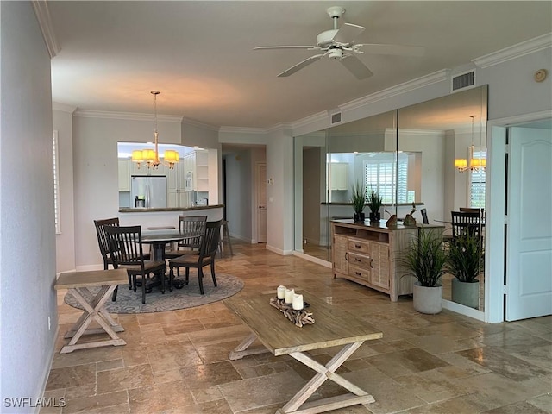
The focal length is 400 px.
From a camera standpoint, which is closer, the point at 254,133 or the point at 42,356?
the point at 42,356

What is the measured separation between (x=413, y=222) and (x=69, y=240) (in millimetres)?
5135

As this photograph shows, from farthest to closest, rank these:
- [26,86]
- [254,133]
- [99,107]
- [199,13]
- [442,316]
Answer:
[254,133] → [99,107] → [442,316] → [199,13] → [26,86]

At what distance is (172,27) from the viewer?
3.23 m

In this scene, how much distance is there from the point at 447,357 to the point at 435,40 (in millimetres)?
2715

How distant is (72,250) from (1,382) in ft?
16.6

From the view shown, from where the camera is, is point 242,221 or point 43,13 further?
point 242,221

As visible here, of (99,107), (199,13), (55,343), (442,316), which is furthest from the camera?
(99,107)

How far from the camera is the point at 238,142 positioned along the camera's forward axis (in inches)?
341

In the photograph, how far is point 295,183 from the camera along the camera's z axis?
8.14 meters

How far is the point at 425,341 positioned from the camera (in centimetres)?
362

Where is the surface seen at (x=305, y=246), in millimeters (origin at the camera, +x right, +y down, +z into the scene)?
(589, 777, 7953)

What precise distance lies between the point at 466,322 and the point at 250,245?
6173 mm

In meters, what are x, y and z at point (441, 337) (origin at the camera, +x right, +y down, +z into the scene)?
(1.53, 1.21, 3.72)

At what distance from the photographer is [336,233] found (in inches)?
242

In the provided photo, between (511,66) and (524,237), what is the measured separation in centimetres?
171

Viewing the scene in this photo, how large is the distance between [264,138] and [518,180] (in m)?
5.65

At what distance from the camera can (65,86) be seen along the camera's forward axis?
510 centimetres

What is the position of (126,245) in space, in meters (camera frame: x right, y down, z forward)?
(-1.79, 0.46, 4.80)

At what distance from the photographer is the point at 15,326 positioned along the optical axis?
6.60ft

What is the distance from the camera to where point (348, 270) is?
5801mm

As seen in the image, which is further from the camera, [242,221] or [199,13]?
[242,221]

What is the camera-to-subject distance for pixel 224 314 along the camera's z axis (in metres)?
4.47
